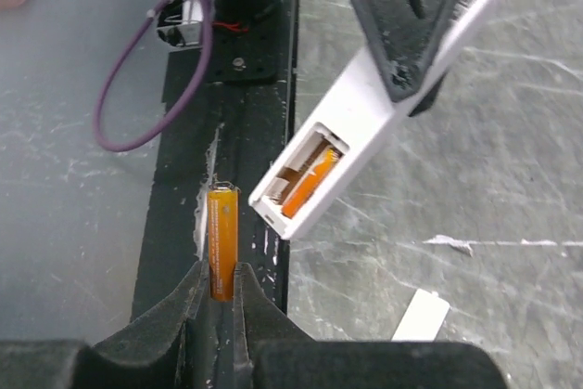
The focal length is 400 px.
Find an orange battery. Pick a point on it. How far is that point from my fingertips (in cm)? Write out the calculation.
Where the fingertips would meet: pixel (222, 271), depth ~ 14.9 cm
Orange battery: pixel (223, 194), depth ~ 13.5 cm
Forward = object depth - fingertip depth = 13.5 - 14.9 = -1.4 cm
Right of the fingertips ~ 0.1 cm
Down from the fingertips ~ -2.7 cm
Total distance = sqrt(forward**2 + right**2 + down**2) = sqrt((-1.4)**2 + 0.1**2 + (-2.7)**2) = 3.0 cm
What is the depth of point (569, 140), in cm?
31.0
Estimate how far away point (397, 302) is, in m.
0.29
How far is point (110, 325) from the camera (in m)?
0.33
